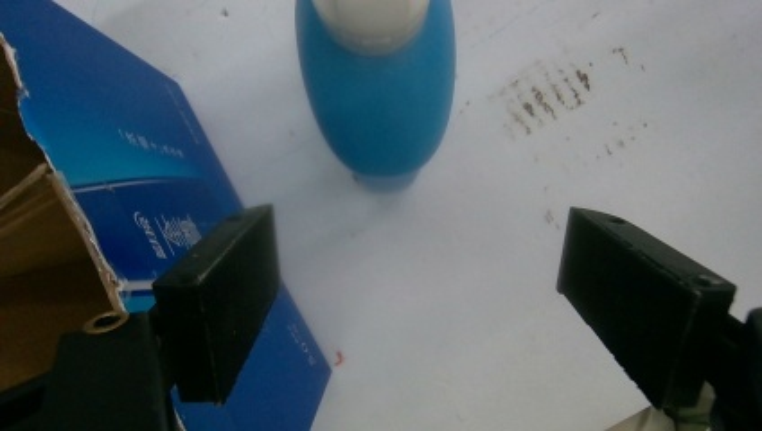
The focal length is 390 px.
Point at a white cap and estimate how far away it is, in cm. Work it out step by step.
Location: (371, 26)
Edges: (327, 27), (419, 27)
Span in pixels = 419 - 327 = 92 px
Physical span ≈ 2.4 cm
Depth = focal length * physical span / span in pixels = 390 * 2.4 / 92 = 10.2 cm
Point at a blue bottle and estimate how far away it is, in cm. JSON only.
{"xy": [376, 65], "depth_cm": 11.0}
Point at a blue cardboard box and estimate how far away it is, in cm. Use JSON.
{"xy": [117, 193], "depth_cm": 15.2}
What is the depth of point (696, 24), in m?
0.280
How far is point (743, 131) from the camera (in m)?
0.282
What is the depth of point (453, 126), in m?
0.286
